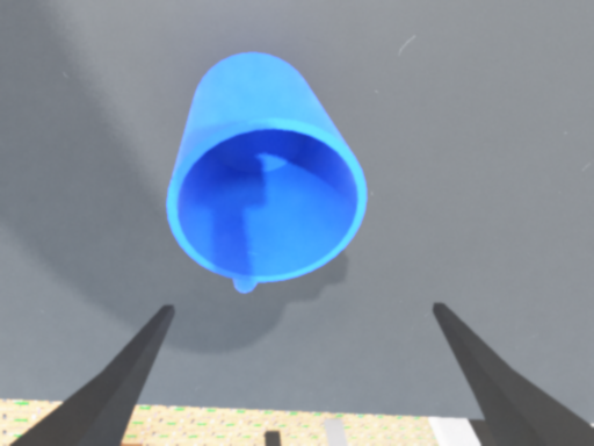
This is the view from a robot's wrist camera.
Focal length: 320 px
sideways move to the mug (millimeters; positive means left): 23
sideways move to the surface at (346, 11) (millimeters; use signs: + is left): -22
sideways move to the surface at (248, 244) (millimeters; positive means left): 24
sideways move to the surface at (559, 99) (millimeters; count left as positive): -168
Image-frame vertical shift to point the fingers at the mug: up
